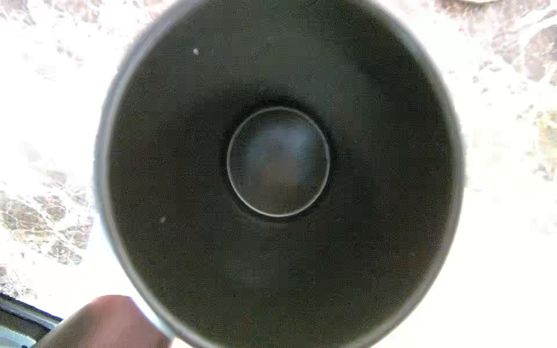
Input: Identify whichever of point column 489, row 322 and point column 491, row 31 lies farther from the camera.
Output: point column 489, row 322
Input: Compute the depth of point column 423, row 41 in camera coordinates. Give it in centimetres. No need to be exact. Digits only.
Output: 13
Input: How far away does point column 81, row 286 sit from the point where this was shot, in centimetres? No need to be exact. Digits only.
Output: 18
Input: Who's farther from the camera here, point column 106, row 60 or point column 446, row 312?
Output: point column 446, row 312
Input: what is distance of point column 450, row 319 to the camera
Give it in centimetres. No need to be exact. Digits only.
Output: 18
